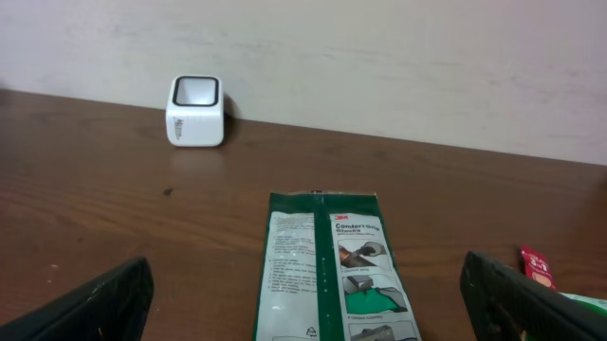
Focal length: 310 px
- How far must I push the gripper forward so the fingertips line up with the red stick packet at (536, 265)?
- Approx. 7.4 inches
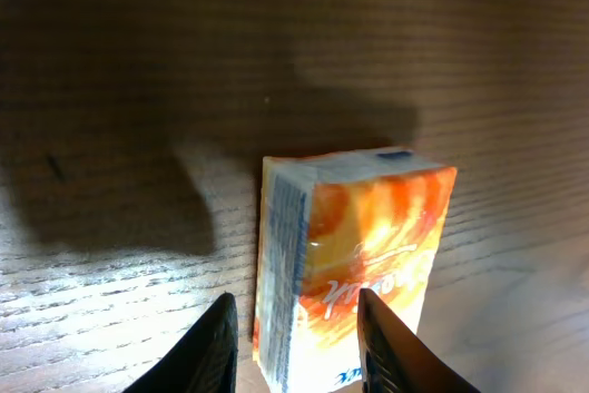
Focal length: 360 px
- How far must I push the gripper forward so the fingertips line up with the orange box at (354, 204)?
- Approx. 0.4 inches
